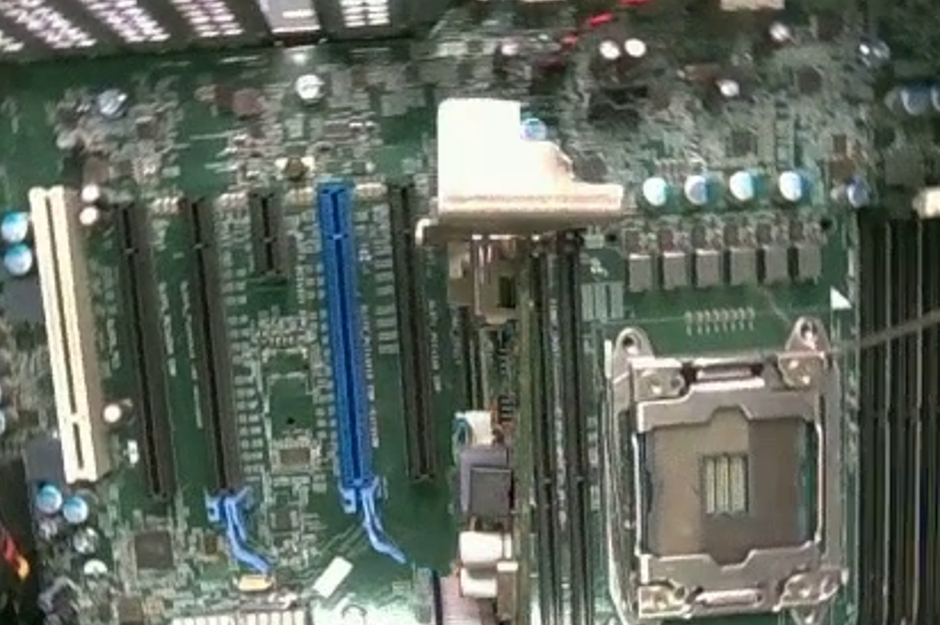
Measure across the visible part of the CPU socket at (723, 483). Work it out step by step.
Physical span ≈ 8.2 cm
Opposite edges: (717, 356), (730, 611)
Span in the image = √((730 − 717)² + (611 − 356)²) = 255 px
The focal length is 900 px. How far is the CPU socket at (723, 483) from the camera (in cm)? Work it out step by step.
Distance from the camera = focal length × physical span / span in the image = 900 × 8.2 / 255 = 28.9 cm
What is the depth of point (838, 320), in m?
0.28
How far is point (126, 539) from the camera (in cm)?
28.2
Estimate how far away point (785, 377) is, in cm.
27.6
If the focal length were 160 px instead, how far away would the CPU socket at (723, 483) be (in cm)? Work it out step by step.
Distance from the camera = focal length × physical span / span in the image = 160 × 8.2 / 255 = 5.1 cm
